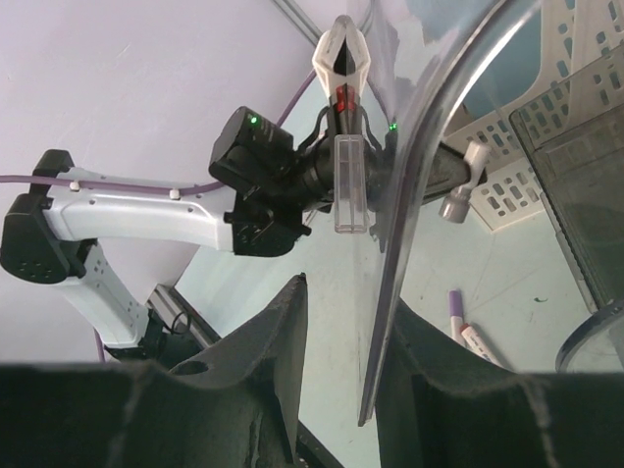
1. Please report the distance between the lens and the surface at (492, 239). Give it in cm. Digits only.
46.4
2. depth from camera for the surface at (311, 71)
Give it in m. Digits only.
1.119
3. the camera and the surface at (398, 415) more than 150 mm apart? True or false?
false
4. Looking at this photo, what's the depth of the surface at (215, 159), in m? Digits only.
0.386
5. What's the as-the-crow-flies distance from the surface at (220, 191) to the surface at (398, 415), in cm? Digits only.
39.7
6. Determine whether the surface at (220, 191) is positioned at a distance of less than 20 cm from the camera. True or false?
false
